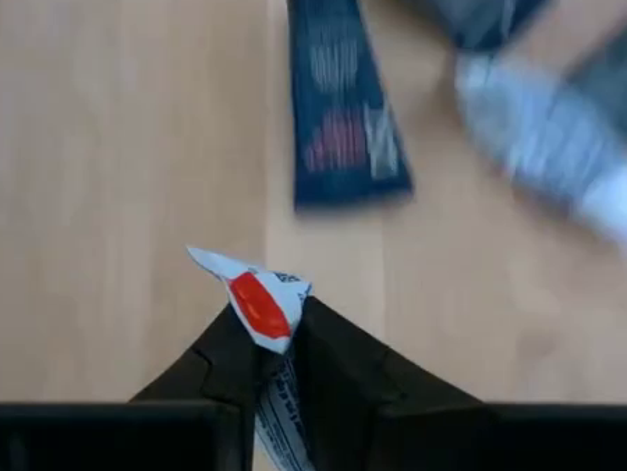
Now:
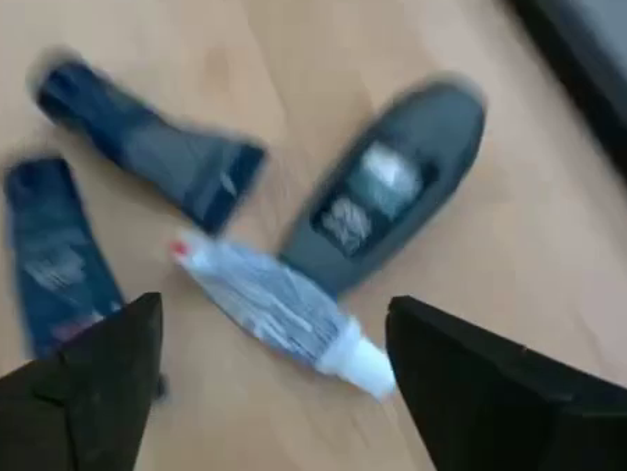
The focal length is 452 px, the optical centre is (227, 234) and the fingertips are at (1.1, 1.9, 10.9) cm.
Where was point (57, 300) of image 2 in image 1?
[331, 78]
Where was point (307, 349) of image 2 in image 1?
[568, 176]
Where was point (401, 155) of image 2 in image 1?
out of view
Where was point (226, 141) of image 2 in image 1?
out of view
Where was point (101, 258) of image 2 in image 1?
[374, 57]
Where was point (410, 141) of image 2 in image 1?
out of view
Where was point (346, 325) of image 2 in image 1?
[623, 164]
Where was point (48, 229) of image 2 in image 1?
[330, 19]
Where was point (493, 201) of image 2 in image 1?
out of view
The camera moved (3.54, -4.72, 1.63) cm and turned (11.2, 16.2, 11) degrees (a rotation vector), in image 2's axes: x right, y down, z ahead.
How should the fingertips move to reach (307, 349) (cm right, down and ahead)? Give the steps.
Same point in image 1: (568, 176)
Lens distortion: small
Corrected for the turn = (568, 176) rotated by (-11.2, -16.2, -11) degrees = (390, 224)
Parallax in y = 224 − 349 = -125 px
Pixels from centre = 224 − 234 = -10 px
Depth = (focal length × move down − pixels from centre × move ahead) / parallax = (452 × (-4.72) − (-10) × 1.63) / (-125) = (-2133.44 − (-16.3)) / (-125) = -2117.14 / (-125) = 16.9 cm
Right of the camera = (x − centre x) × depth / focal length = (307 − 227) × 16.9 / 452 = 3.0 cm
Down from the camera = (y − centre y) × depth / focal length = (349 − 234) × 16.9 / 452 = 4.3 cm
Offset = (right, down, depth) − fingertips = (3.0, 4.3, 16.9) − (1.1, 1.9, 10.9) = (1.9, 2.4, 6.0) cm
Between the fingers? no
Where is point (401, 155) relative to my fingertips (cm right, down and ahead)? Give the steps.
Same point in image 1: out of view, so can't triangulate
Estimated depth ≈ 18.2 cm
Right of the camera = (x − centre x) × depth / focal length = (401 − 227) × 18.2 / 452 = 7.0 cm
Down from the camera = (y − centre y) × depth / focal length = (155 − 234) × 18.2 / 452 = -3.2 cm
Offset = (right, down, depth) − fingertips = (7.0, -3.2, 18.2) − (1.1, 1.9, 10.9) = (5.9, -5.1, 7.3) cm
Between the fingers? no
